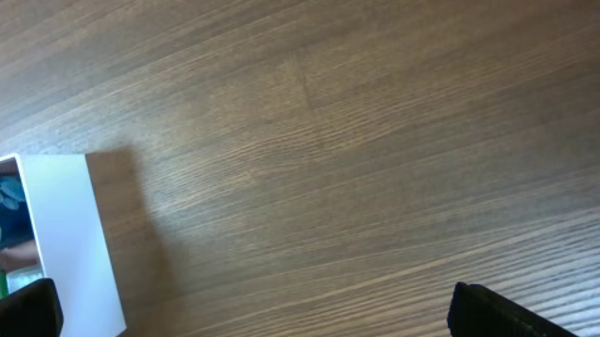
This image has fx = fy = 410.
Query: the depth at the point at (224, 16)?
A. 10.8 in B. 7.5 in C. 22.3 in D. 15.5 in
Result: D.
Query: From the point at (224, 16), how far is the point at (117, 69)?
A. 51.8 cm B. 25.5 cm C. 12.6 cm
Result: C.
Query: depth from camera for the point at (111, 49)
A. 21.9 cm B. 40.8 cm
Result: B.
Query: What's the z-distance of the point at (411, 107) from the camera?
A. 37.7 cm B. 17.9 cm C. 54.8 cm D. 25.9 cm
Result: A.
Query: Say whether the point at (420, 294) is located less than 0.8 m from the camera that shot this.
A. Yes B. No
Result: A.
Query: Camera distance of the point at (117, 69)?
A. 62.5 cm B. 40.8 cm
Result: B.
